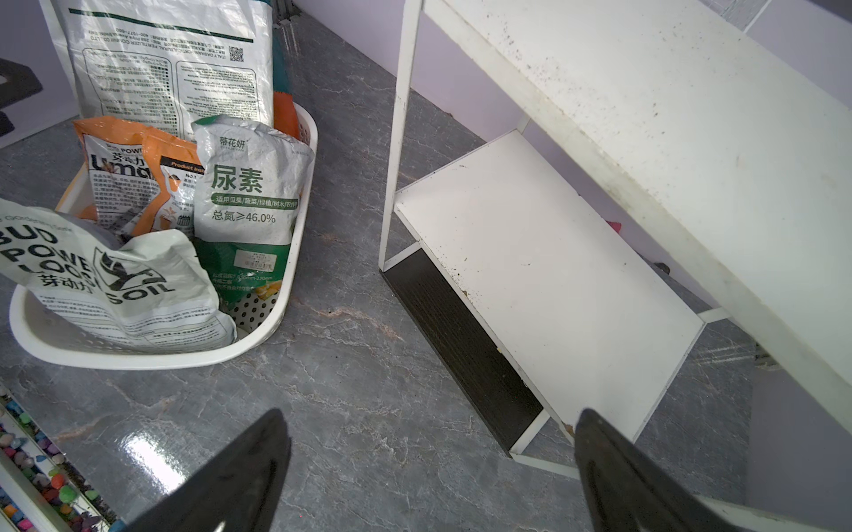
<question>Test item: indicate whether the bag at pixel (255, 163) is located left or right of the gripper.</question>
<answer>Left.</answer>
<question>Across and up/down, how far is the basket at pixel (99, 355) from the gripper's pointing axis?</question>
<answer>Left 30.0 cm, then down 10.6 cm.</answer>
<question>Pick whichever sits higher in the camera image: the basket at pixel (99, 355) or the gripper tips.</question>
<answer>The basket at pixel (99, 355).</answer>
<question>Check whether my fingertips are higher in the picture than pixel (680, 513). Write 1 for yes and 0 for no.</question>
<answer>1.</answer>
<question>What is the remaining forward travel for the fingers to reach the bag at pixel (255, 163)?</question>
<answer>24.4 cm.</answer>
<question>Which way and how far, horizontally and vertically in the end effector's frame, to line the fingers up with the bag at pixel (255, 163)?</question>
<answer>Left 17.6 cm, then up 3.4 cm.</answer>
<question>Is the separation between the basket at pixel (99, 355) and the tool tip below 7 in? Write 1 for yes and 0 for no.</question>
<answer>0</answer>
